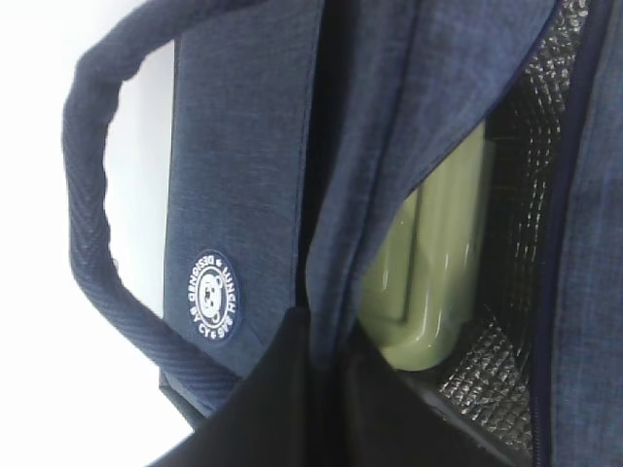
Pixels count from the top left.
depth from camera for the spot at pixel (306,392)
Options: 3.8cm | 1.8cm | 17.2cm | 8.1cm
8.1cm
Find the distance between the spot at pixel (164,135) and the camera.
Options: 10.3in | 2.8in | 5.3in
10.3in
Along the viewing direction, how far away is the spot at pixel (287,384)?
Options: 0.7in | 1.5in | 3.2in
3.2in
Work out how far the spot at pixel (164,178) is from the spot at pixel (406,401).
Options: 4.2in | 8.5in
8.5in
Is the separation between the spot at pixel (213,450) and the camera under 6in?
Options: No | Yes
Yes
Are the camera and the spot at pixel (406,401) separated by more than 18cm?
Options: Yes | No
No
